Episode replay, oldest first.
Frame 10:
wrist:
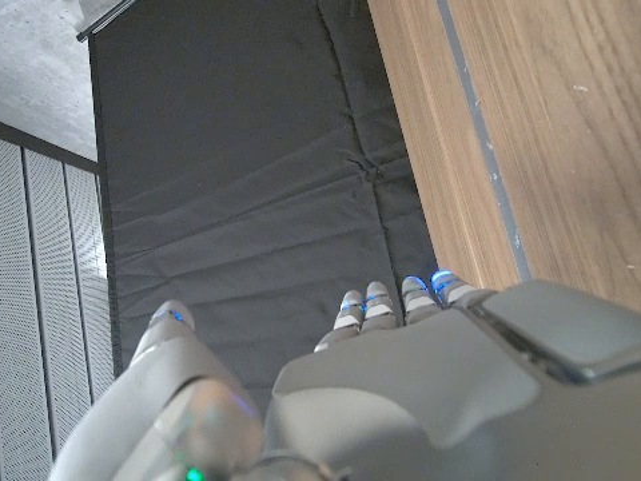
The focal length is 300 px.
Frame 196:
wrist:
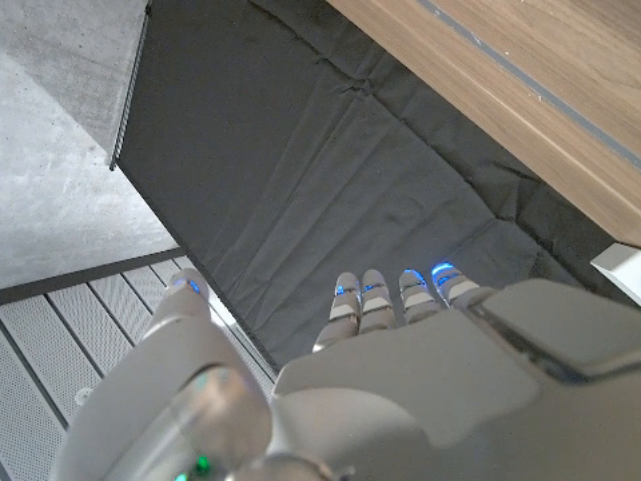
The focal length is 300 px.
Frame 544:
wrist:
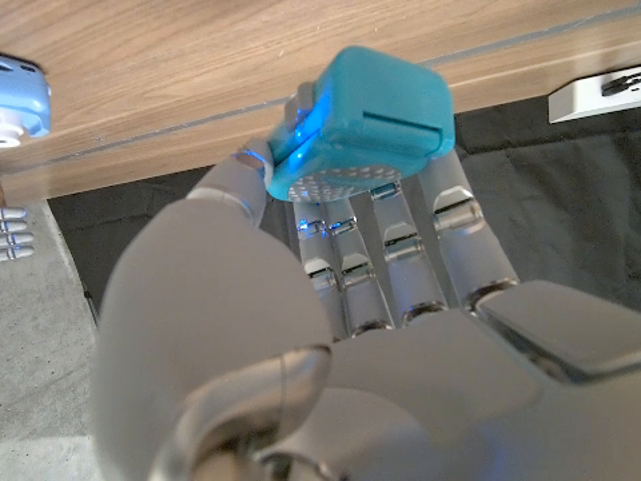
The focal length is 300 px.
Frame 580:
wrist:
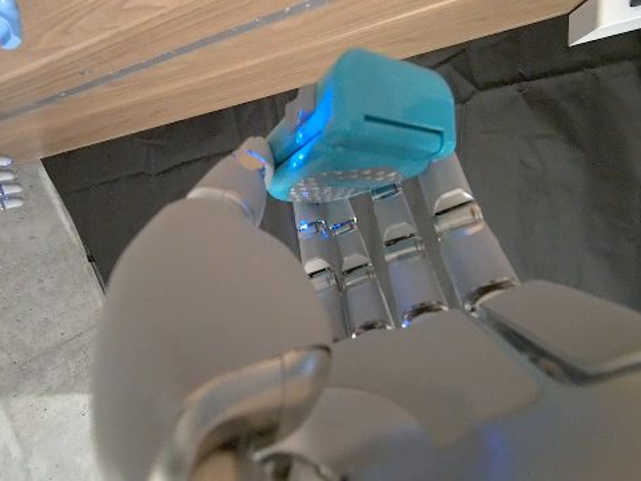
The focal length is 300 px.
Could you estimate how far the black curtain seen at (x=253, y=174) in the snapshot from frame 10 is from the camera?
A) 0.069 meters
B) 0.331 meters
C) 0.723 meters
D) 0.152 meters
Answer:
C)
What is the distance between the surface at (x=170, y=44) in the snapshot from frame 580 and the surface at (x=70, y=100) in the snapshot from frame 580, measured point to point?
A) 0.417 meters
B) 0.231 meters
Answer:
B)
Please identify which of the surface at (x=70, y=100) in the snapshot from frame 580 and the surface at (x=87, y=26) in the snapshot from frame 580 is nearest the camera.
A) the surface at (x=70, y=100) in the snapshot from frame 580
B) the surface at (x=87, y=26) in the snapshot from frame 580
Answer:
B)
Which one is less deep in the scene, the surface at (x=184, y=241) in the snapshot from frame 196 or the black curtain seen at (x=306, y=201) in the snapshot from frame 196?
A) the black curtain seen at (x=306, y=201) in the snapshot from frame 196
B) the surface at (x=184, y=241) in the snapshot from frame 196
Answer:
A)
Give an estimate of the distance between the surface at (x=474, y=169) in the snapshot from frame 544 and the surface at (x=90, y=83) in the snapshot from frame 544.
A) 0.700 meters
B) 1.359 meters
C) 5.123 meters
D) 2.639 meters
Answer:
A)
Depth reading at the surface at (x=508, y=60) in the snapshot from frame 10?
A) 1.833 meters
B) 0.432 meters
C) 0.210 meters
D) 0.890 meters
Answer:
C)
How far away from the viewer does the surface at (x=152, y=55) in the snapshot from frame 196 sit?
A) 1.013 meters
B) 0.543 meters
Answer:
A)
